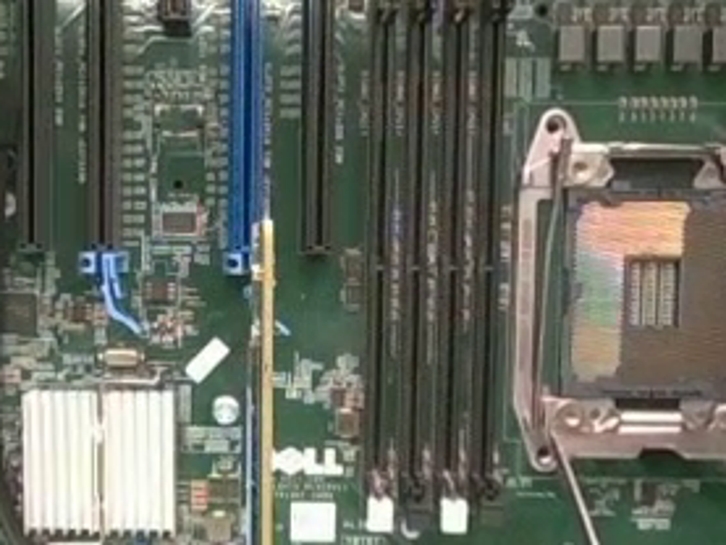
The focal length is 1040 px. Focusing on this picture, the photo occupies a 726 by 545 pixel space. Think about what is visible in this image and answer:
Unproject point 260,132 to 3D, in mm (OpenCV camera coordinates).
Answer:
(-30, -40, 298)

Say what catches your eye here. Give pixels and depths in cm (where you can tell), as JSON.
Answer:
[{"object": "open processor socket", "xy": [656, 289], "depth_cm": 31.0}, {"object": "ram", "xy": [268, 431]}]

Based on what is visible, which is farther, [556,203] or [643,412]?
[643,412]

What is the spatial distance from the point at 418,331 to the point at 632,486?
0.255 ft

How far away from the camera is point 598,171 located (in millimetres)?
307

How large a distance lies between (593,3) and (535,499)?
0.466ft

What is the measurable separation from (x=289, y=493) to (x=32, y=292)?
9.6 centimetres

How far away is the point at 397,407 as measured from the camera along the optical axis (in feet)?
0.991

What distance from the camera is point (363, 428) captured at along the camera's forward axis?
0.303 meters

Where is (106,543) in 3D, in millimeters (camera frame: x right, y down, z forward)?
(-76, 81, 295)

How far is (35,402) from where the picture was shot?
287mm

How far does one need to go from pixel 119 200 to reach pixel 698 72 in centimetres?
16.8

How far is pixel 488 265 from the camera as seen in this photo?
0.304 meters

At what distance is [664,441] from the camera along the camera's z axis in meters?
0.301

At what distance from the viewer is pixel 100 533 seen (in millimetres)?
293

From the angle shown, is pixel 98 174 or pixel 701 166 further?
pixel 701 166

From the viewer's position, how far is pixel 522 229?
1.003 ft
